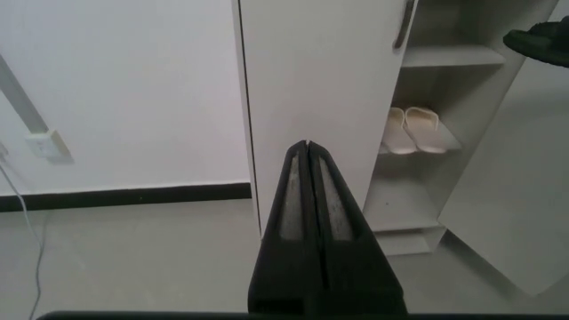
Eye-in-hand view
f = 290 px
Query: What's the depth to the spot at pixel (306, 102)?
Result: Approx. 47.5 centimetres
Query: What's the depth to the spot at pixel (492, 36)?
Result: Approx. 56.5 centimetres
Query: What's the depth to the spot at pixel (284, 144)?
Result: Approx. 52.5 centimetres
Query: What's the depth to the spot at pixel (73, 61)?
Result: Approx. 67.5 centimetres
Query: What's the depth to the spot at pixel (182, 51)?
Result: Approx. 67.8 centimetres
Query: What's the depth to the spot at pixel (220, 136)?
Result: Approx. 83.9 centimetres
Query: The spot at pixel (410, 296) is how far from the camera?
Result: Approx. 75.5 centimetres
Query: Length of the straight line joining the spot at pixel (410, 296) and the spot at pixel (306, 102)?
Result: Approx. 60.2 centimetres
